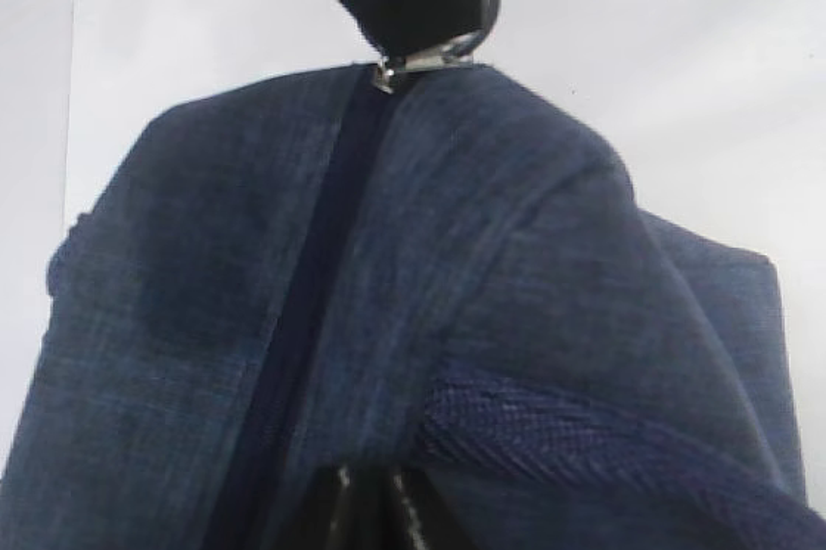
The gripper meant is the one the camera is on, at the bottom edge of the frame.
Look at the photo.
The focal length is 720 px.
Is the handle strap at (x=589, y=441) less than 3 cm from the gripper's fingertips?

no

